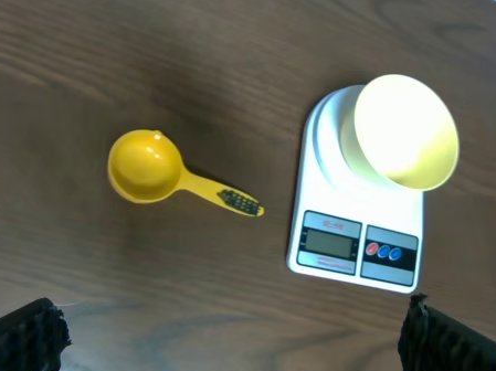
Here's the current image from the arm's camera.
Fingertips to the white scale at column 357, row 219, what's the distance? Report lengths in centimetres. 30.5 cm.
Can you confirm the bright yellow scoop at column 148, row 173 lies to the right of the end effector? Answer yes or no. No.
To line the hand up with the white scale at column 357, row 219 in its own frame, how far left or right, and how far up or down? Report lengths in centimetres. Right 12.6 cm, down 11.1 cm.
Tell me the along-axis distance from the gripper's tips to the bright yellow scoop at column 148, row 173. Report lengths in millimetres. 227 mm.
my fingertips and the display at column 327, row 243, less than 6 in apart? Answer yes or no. No.
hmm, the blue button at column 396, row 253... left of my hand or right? Right.
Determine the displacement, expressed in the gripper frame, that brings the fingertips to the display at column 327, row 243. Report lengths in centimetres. Right 9.2 cm, down 12.7 cm, forward 23.3 cm.
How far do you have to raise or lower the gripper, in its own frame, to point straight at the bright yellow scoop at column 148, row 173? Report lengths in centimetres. Down 4.9 cm.
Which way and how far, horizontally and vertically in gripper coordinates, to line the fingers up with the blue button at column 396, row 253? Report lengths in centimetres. Right 17.1 cm, down 14.8 cm.
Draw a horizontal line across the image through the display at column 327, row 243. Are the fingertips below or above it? Below.
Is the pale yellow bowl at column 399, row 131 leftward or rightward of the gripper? Right.
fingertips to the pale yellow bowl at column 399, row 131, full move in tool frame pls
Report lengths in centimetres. Right 17.5 cm, down 3.3 cm, forward 30.7 cm.
